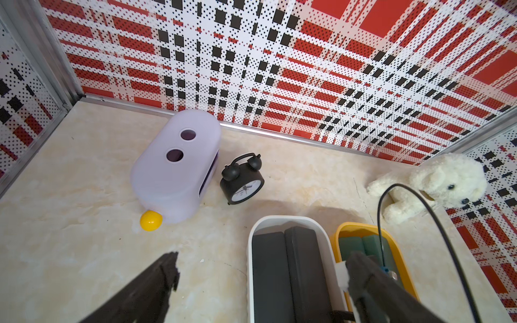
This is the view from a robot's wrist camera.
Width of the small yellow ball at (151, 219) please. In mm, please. About 30 millimeters across.
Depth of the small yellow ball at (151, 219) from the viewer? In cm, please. 27.8 centimeters from the camera.
